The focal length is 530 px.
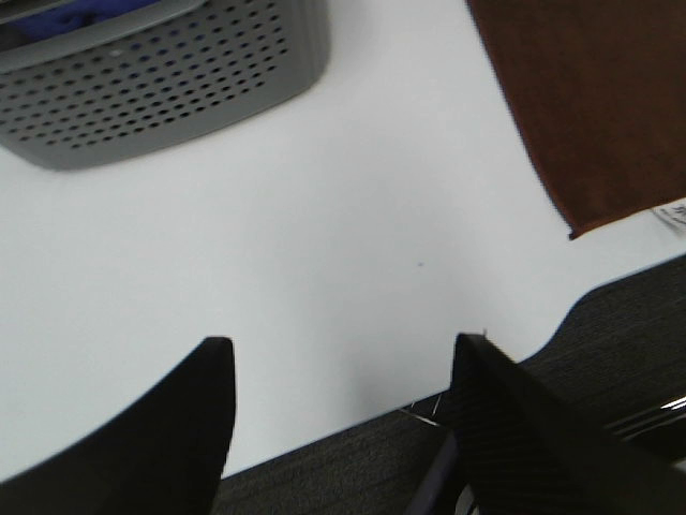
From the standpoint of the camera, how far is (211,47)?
0.293 meters

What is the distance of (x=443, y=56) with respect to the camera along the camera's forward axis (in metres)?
0.377

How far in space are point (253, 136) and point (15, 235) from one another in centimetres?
17.8

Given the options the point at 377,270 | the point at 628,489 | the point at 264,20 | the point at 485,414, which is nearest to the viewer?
the point at 628,489

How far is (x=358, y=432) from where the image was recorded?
41.96 inches

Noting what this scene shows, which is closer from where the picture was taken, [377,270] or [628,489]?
[628,489]

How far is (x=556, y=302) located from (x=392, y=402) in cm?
11.7

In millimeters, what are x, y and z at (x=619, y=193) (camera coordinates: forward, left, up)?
(335, -174, 25)

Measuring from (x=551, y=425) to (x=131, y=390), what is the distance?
1.003ft

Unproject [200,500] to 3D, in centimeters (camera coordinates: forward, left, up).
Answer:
(9.6, 2.5, -4.8)

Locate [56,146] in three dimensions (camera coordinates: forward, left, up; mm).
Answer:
(335, 179, 55)

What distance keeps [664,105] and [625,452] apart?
34.3 centimetres

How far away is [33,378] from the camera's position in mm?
339

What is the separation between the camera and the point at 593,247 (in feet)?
1.081

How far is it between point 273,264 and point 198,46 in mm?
138

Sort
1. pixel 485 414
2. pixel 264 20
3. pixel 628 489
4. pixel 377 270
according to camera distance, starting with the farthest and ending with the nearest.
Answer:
pixel 377 270 > pixel 264 20 > pixel 485 414 > pixel 628 489

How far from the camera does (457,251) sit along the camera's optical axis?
0.336m

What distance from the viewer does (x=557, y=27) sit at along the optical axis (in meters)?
0.373

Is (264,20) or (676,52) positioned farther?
(676,52)

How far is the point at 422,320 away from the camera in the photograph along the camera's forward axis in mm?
326

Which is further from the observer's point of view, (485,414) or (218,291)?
(218,291)

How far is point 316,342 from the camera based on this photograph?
328 mm

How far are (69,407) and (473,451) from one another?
30.5 cm
